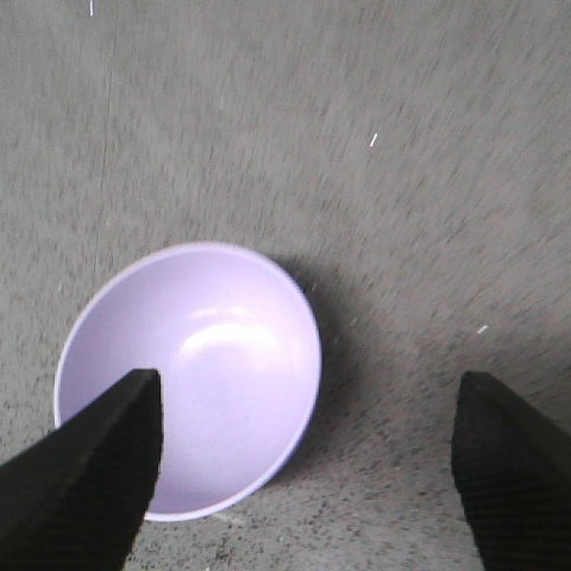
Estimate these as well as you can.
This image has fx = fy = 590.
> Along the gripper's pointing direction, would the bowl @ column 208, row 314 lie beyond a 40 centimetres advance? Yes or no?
no
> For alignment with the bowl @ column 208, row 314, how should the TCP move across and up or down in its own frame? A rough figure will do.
left: 6 centimetres; down: 7 centimetres
